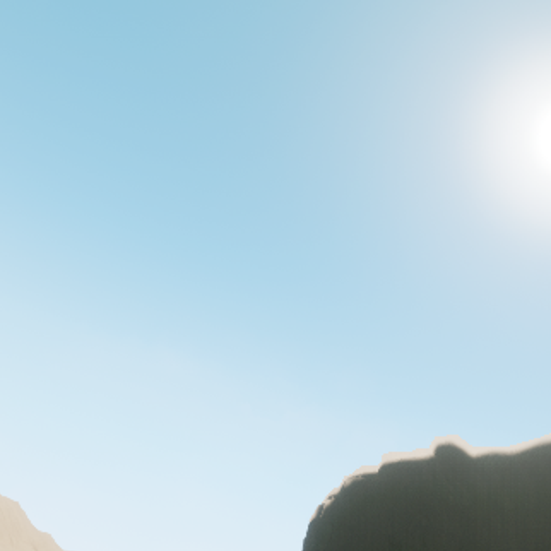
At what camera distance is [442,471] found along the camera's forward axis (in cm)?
3361

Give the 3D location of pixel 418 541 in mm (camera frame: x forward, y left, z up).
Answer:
(32446, -9100, -16289)

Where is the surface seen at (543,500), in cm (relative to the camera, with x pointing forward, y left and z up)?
(2788, -1491, -1236)

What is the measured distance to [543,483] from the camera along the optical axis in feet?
92.8

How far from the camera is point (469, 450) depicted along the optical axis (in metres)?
32.4

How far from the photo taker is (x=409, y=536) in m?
32.9

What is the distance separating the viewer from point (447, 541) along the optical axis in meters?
31.6

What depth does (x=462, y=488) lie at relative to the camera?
107 feet

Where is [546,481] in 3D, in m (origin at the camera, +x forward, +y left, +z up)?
(28.13, -15.25, -11.44)

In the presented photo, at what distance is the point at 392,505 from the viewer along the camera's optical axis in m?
34.8

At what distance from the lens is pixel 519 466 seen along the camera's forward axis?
29.8 meters

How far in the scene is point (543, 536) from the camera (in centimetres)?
2693
